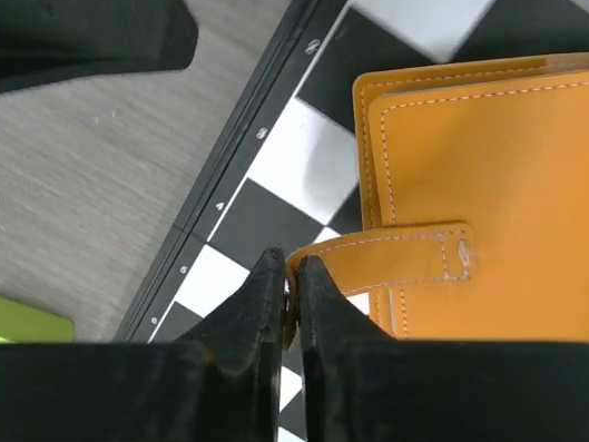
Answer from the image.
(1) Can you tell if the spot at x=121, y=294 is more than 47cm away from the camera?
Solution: Nope
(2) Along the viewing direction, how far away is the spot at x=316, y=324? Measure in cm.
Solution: 8.8
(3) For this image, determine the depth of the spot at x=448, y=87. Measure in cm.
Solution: 13.2
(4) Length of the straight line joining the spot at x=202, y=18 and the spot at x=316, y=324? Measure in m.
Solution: 0.137
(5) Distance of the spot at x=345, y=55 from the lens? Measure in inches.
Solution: 6.1
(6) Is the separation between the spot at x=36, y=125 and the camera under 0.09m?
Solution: Nope
